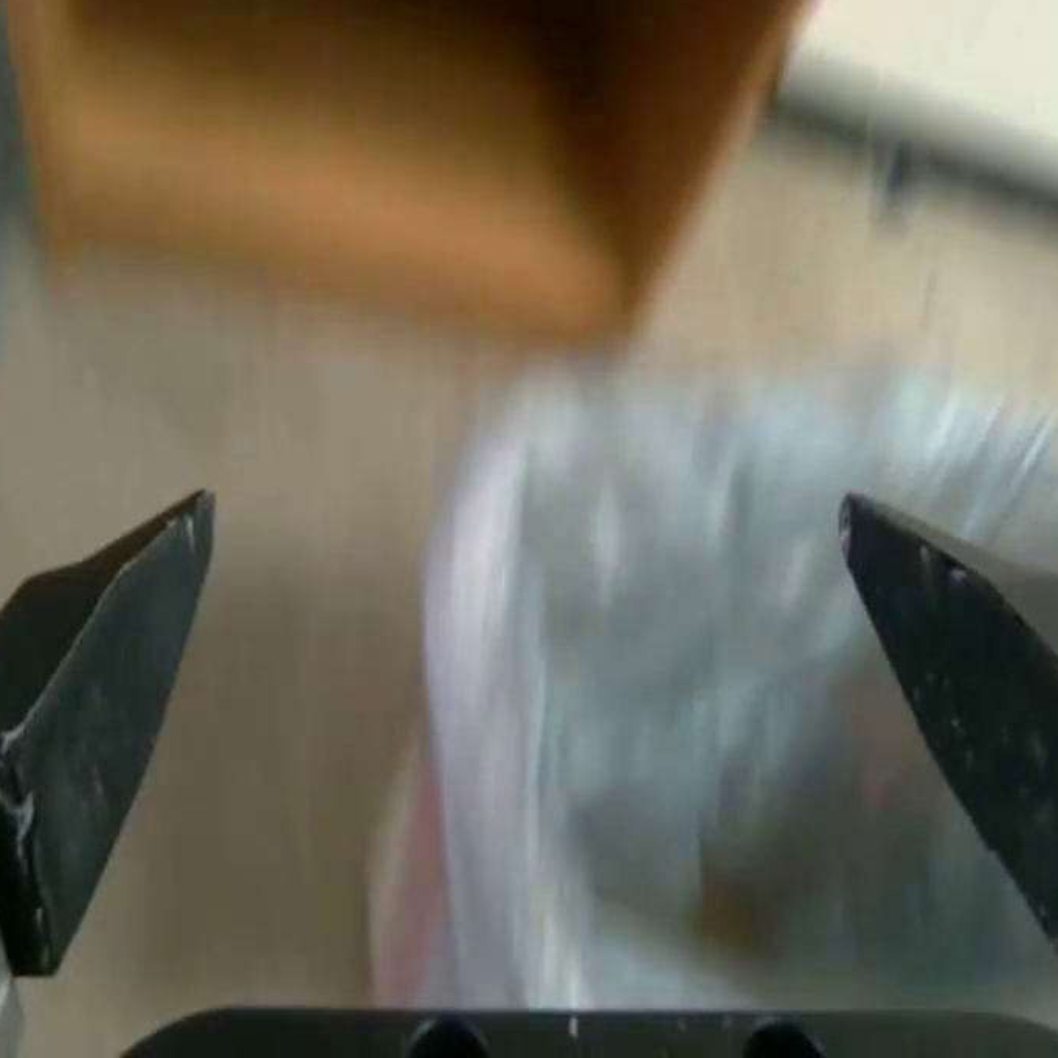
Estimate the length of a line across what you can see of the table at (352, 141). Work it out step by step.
Real span ≈ 40.4 cm
Edges: (31, 141), (729, 141)
Span in the image = 729 - 31 = 698 px
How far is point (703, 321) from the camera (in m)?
0.665
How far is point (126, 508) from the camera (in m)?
0.459
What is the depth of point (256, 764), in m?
0.422
